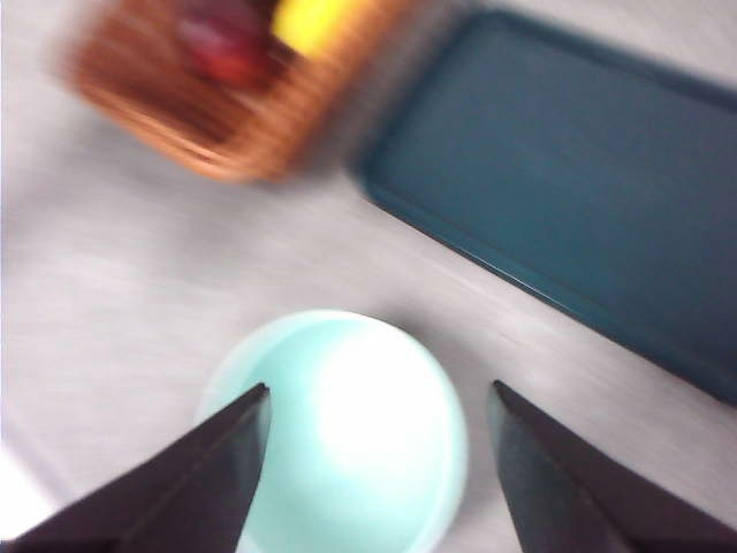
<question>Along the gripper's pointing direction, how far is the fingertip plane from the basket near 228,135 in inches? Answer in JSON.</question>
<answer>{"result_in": 10.7}</answer>
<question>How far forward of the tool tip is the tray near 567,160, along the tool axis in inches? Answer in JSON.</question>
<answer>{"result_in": 8.1}</answer>
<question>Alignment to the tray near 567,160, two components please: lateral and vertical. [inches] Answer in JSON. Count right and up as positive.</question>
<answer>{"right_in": 4.4, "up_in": 0.9}</answer>
